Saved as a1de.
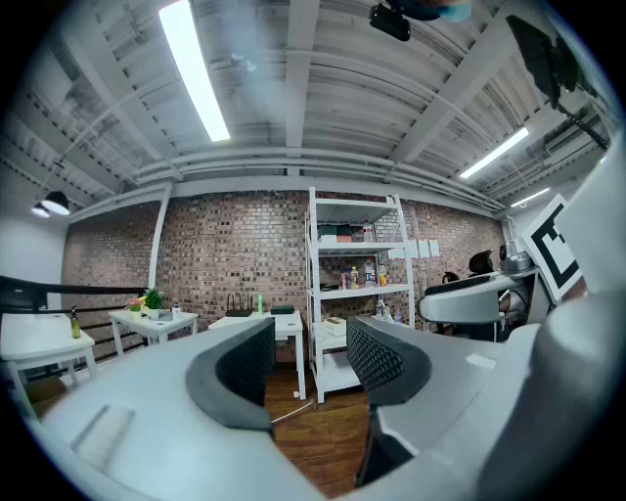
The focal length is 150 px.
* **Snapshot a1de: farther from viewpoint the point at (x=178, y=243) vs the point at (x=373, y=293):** The point at (x=178, y=243).
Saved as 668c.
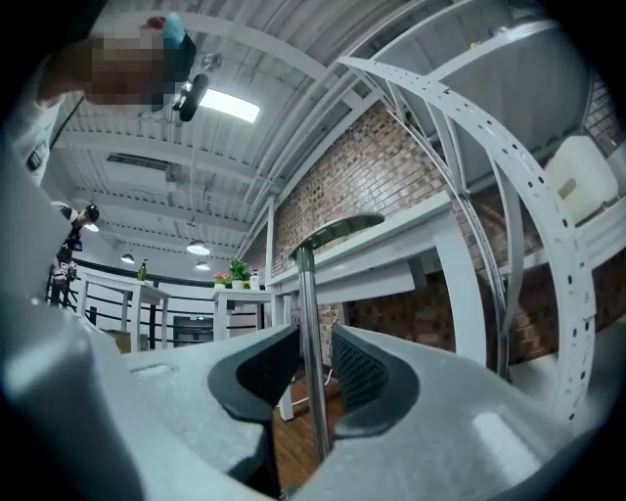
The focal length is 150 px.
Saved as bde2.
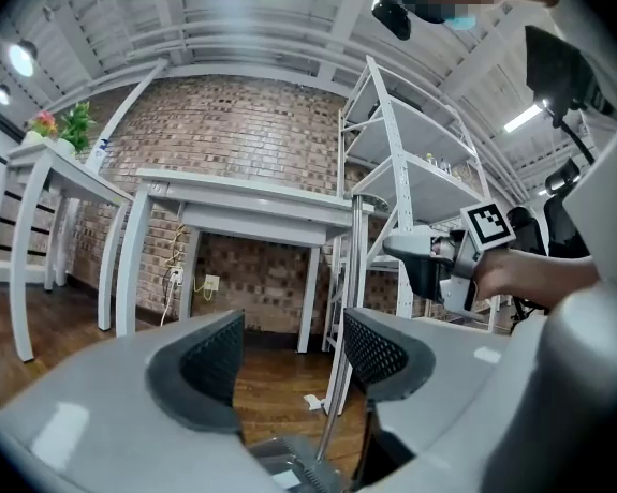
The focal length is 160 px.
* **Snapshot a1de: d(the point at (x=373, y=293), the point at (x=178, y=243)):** 8.1 feet.
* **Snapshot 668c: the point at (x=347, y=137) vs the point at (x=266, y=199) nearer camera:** The point at (x=347, y=137).
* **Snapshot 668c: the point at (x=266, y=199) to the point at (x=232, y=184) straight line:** 2.5 feet.
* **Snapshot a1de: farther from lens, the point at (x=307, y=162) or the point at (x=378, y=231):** The point at (x=378, y=231).
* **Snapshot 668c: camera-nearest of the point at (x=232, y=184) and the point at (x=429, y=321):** The point at (x=429, y=321).
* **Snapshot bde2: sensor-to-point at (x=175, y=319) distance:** 2.6 feet.
